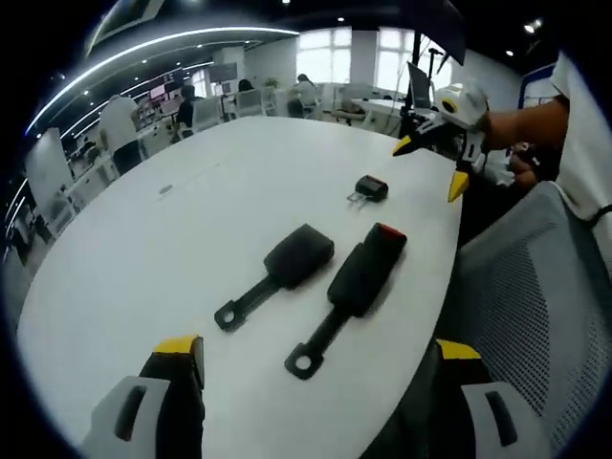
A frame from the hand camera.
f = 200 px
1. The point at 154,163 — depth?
Approximately 0.502 metres.
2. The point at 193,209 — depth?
Approximately 0.312 metres.
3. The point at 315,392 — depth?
Approximately 0.141 metres.
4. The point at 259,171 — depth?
Approximately 0.402 metres.
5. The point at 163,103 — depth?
Approximately 2.320 metres.
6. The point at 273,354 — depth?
Approximately 0.167 metres.
